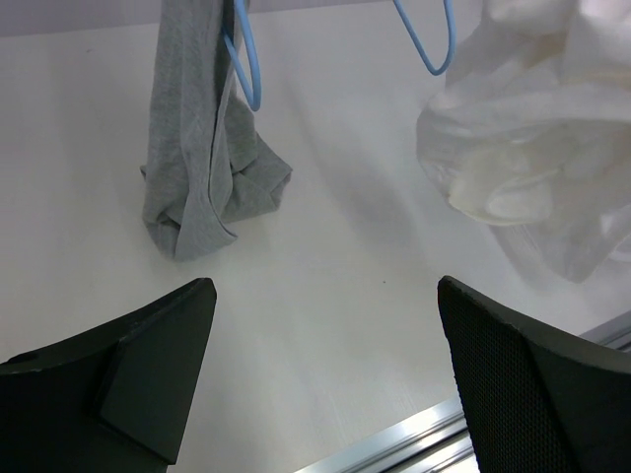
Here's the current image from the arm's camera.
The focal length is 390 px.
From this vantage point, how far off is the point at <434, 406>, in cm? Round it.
It's about 43 centimetres away.
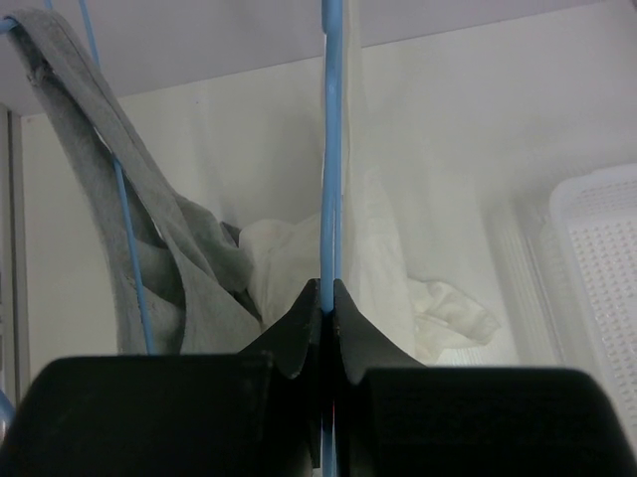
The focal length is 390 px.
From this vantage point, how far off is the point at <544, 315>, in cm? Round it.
It's about 51 centimetres away.
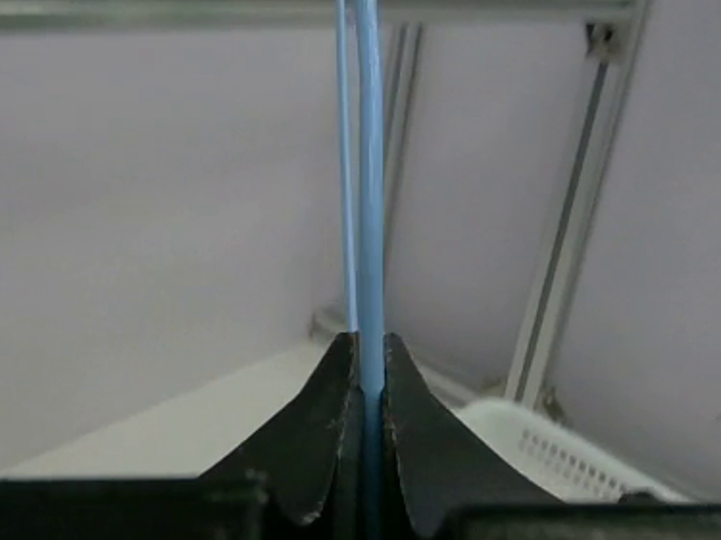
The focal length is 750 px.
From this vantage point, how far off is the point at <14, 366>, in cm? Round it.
It's about 70 centimetres away.
